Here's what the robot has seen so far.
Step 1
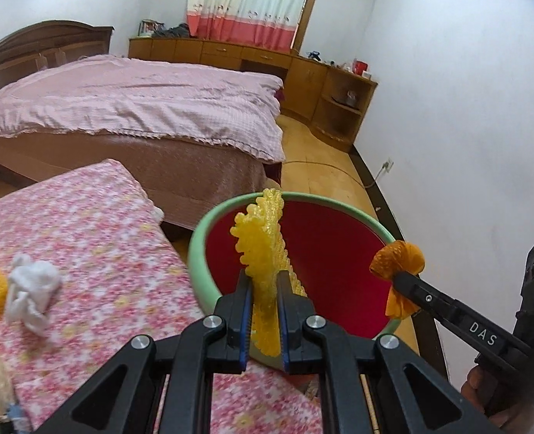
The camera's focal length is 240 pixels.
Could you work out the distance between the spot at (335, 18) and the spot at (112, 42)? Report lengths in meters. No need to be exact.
Around 2.9 m, point to point.

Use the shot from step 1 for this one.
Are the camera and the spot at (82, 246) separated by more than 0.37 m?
no

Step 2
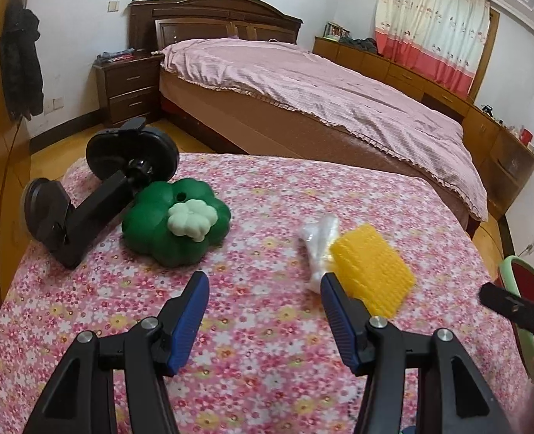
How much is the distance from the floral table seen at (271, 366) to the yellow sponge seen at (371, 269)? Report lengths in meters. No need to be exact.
My estimate is 0.1 m.

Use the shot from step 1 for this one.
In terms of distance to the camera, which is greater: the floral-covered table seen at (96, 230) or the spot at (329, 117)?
The spot at (329, 117).

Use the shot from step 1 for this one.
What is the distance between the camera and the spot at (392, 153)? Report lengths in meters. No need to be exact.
I'd say 1.5 m.

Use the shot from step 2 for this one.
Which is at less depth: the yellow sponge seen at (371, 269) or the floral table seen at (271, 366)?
The floral table is in front.

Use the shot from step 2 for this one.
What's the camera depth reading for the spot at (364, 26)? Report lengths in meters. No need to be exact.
It's about 2.4 m away.

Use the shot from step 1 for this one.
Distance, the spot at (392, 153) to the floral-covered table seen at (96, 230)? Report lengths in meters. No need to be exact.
~1.7 m

